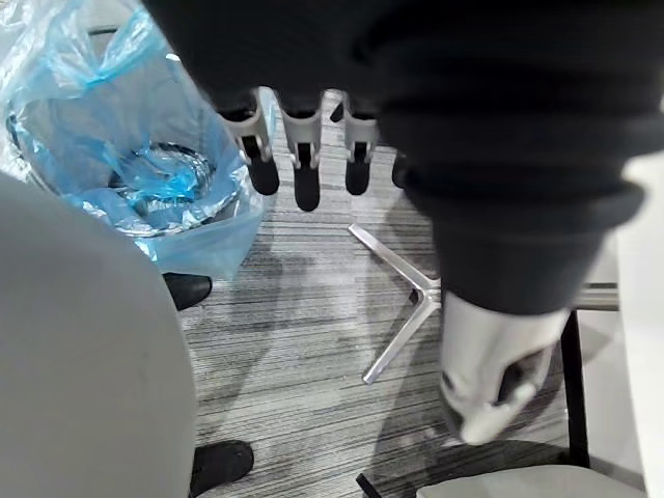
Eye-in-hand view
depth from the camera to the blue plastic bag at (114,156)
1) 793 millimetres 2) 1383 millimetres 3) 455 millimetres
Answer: 3
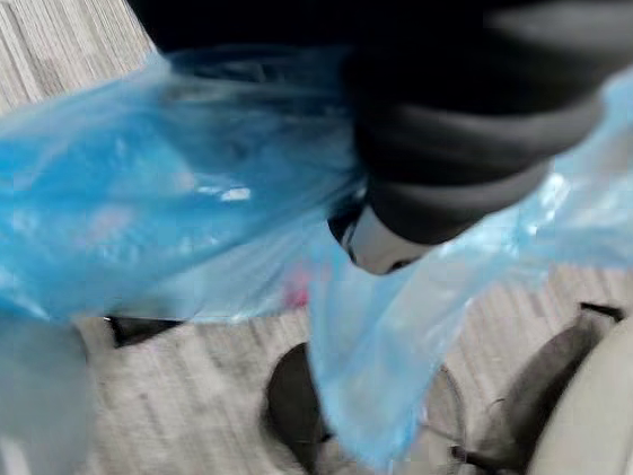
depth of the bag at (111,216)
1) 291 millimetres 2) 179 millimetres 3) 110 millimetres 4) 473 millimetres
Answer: 3
